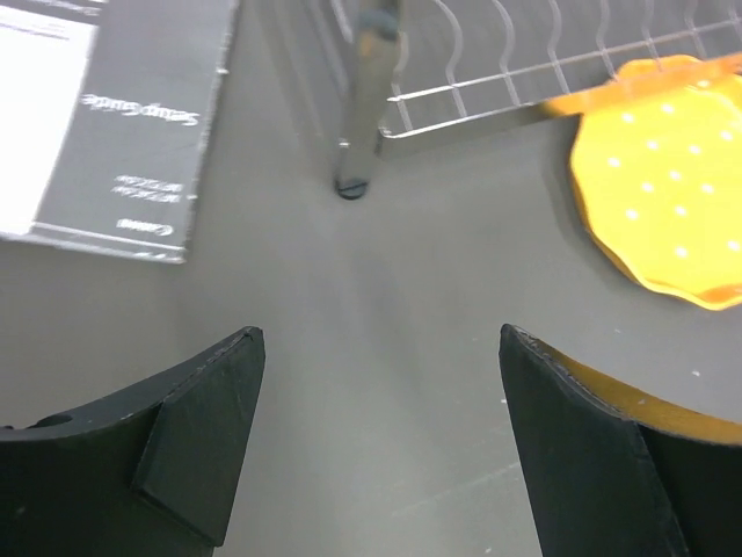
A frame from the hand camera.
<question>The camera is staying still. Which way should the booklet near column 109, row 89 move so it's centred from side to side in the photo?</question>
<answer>Right.</answer>
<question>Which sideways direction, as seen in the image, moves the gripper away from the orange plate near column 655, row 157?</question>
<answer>Left.</answer>
